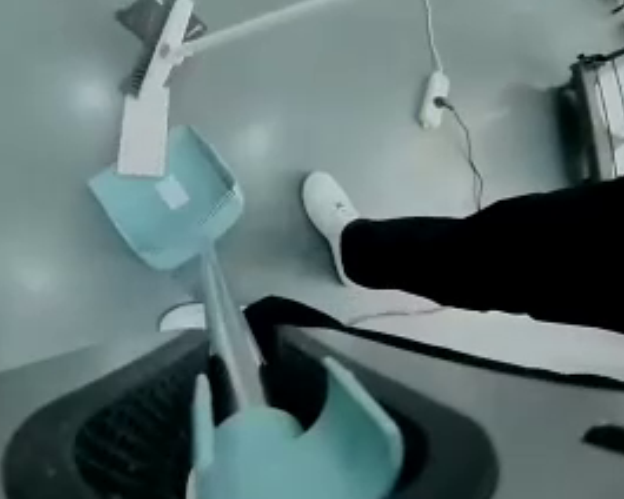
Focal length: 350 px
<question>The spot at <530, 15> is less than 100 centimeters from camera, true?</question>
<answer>no</answer>
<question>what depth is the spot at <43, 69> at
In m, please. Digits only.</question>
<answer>0.552</answer>
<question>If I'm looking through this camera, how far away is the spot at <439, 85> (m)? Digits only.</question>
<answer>1.029</answer>
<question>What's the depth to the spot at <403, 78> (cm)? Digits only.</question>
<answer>99.6</answer>
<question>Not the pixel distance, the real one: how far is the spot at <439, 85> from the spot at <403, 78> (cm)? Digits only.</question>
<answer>12.7</answer>
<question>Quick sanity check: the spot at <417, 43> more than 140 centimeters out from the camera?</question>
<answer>no</answer>
